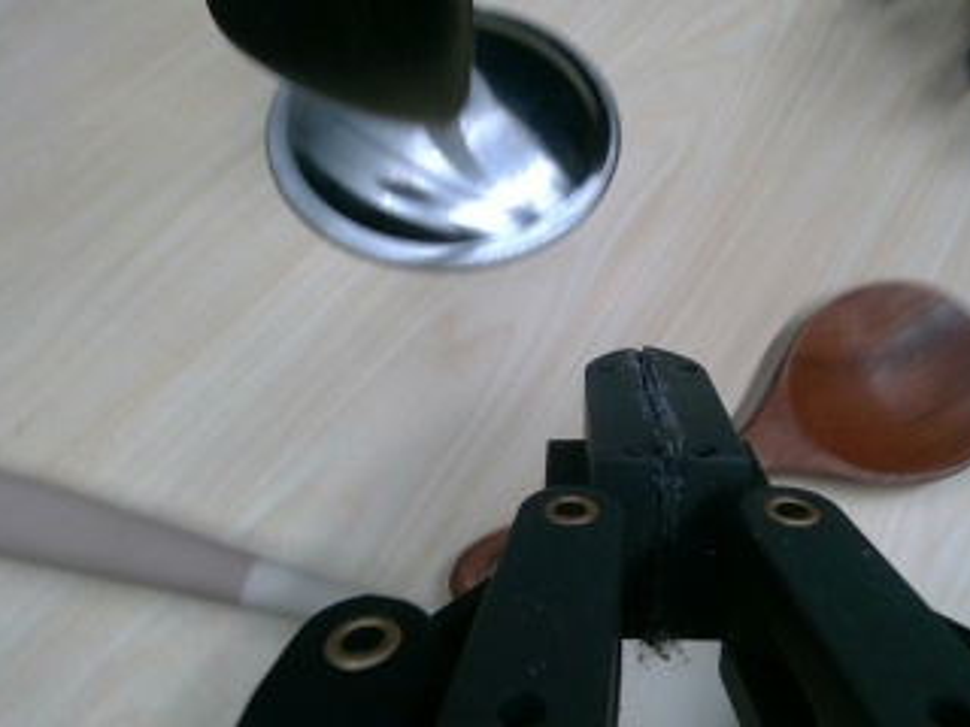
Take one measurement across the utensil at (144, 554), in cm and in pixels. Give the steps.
Physical size ≈ 1.9 cm
Edges: (139, 581), (153, 519)
Size in the image = √((153 - 139)² + (581 - 519)²) = 64 px
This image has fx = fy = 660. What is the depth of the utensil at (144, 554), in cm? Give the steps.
Depth = focal length · physical size / size in the image = 660 · 1.9 / 64 = 19.6 cm
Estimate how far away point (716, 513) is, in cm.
7.9
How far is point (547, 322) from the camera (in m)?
0.25
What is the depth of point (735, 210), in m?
0.28
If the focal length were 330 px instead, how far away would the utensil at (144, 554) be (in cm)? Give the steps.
Depth = focal length · physical size / size in the image = 330 · 1.9 / 64 = 9.8 cm
